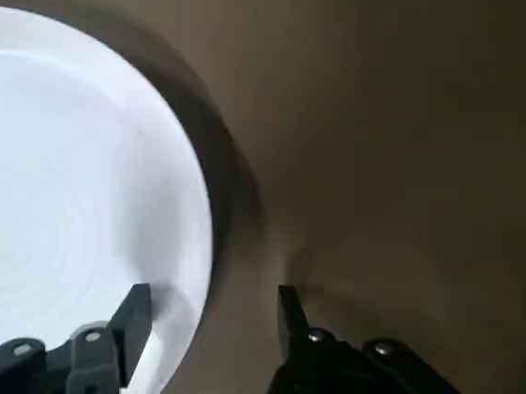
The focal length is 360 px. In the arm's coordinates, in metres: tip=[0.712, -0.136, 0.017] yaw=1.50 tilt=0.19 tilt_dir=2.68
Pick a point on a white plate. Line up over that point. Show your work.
White plate: at (72, 194)
Going straight down, the gripper lands at: (215, 295)
Error right in the image ~ -0.064 m
Error up in the image ~ 0.046 m
Image right, in the arm's axes = (cos(yaw), sin(yaw)) = (cos(1.50), sin(1.50)) = (0.071, 0.997)
Image up, in the arm's axes = (-sin(yaw), cos(yaw)) = (-0.997, 0.071)
Move = error right * image right + error up * image up = -0.064 * (0.071, 0.997) + 0.046 * (-0.997, 0.071) = (-0.050, -0.061) m
New position = tip + move = (0.712, -0.136) + (-0.050, -0.061) = (0.662, -0.197) m
Distance to move = sqrt((-0.050)**2 + (-0.061)**2) = 0.079 m
Lined up to begin with (within 0.02 m)? 0.079 >= 0.02, so no
